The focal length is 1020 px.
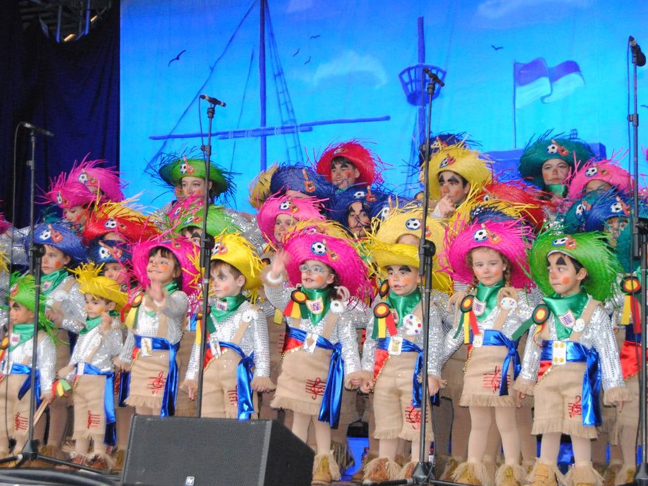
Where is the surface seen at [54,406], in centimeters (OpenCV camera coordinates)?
(-154, 94, 580)

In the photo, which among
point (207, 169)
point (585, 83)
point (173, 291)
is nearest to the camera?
point (207, 169)

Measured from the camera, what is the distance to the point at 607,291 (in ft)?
15.3

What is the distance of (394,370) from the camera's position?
4966 mm

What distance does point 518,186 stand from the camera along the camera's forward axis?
582 centimetres

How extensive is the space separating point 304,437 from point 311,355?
42 cm

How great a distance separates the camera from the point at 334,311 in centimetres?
514

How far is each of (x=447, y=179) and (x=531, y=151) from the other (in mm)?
668

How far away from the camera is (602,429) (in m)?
4.84

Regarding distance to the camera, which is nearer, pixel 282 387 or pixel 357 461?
pixel 282 387

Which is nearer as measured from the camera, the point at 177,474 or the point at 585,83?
the point at 177,474

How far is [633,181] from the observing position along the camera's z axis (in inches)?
200

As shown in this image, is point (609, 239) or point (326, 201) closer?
point (609, 239)

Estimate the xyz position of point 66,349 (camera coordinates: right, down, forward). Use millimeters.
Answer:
(-1504, 621, 5928)

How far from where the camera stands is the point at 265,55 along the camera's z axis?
26.2 feet

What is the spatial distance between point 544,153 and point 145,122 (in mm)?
3555

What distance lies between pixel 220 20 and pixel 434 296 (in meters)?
3.91

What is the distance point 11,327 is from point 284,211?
165 cm

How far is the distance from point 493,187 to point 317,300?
1278 millimetres

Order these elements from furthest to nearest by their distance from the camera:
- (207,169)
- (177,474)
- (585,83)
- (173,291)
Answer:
(585,83), (173,291), (207,169), (177,474)

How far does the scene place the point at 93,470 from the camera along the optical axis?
14.8 feet

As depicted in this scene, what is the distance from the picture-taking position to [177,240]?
5.40 m

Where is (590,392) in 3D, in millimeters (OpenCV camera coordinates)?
(1166, 654, 4489)
